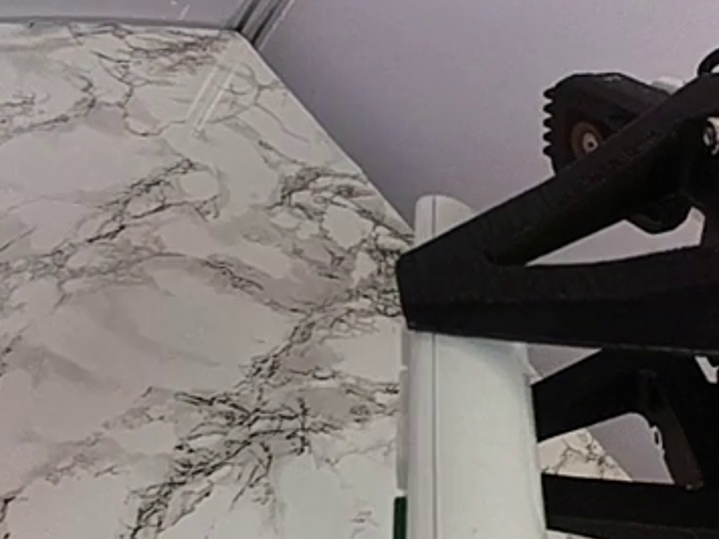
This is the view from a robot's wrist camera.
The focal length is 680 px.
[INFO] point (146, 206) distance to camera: 42.1 cm
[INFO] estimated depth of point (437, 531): 8.0 cm
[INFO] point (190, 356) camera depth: 36.1 cm
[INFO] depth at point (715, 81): 11.6 cm
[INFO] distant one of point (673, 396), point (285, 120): point (285, 120)
